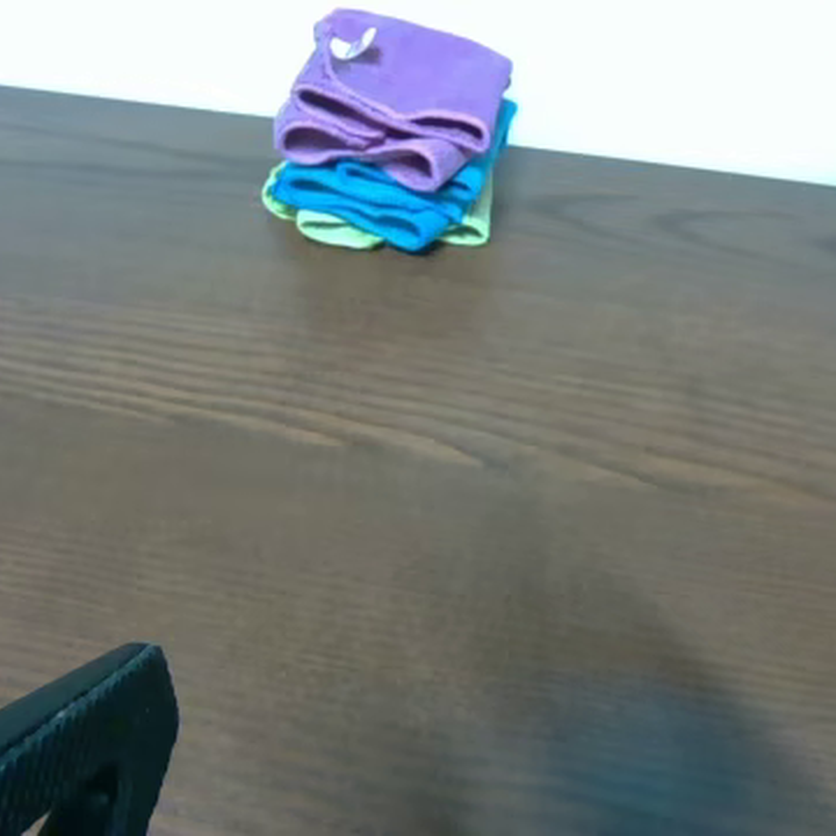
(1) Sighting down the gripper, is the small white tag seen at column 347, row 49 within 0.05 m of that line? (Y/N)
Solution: N
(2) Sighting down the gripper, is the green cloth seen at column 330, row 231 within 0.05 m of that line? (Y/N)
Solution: N
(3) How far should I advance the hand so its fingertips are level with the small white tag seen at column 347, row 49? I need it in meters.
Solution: 0.39 m
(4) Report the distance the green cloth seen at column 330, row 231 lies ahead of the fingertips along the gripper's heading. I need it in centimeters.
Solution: 38 cm
